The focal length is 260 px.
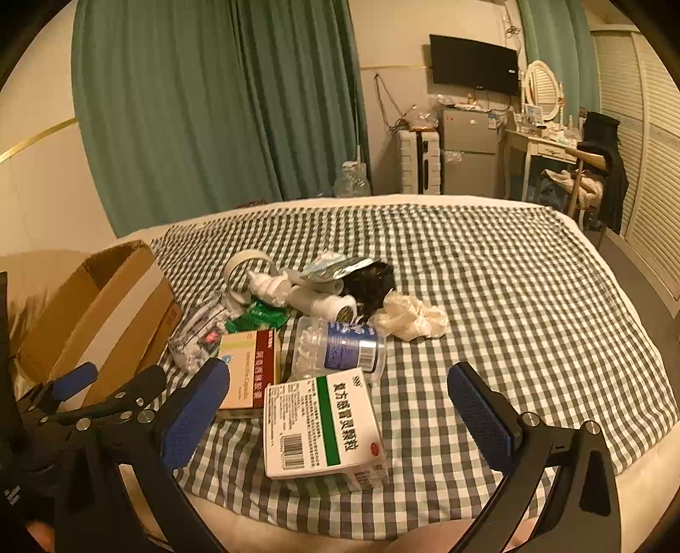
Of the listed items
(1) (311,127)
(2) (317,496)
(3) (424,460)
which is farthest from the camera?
(1) (311,127)

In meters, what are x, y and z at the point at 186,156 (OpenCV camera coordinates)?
(-0.848, -0.706, 1.133)

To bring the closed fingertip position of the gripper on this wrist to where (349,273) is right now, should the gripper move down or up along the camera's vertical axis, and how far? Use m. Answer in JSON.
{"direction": "up", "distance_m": 0.050}

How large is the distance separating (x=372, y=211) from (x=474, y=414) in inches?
19.78

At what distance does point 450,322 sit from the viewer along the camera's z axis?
1.020 ft

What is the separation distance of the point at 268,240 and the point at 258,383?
1.150ft

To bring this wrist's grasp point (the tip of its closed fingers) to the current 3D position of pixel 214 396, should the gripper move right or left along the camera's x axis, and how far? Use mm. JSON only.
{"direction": "left", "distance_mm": 51}

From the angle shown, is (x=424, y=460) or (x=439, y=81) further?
(x=439, y=81)

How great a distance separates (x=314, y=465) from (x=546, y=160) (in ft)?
6.68

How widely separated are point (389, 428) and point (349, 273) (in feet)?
0.62

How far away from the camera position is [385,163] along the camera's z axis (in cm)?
193.0

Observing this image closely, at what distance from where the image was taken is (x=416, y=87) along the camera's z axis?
4.890 ft

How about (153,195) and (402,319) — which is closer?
(402,319)

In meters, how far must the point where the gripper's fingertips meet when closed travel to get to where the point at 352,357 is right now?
0.11

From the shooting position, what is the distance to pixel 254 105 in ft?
5.61

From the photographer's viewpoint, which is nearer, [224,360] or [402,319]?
[224,360]

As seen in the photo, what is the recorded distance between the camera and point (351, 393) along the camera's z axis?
0.16 m

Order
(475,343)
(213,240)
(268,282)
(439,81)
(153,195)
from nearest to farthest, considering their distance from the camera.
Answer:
1. (475,343)
2. (268,282)
3. (213,240)
4. (153,195)
5. (439,81)

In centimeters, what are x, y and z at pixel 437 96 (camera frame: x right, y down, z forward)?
(72.8, -141.5, 149.5)

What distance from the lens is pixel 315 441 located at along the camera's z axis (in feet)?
0.47

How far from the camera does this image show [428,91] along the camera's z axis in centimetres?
148.7

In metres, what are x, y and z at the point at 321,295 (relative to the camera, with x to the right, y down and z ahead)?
(-0.024, 0.013, 0.325)

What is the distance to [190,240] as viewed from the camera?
0.59 m

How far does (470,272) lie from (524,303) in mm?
98

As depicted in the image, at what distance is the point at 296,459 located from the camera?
134 millimetres

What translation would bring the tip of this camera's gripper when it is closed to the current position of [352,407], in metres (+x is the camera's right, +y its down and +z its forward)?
(0.007, 0.042, 0.027)

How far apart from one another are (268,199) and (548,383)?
7.583ft
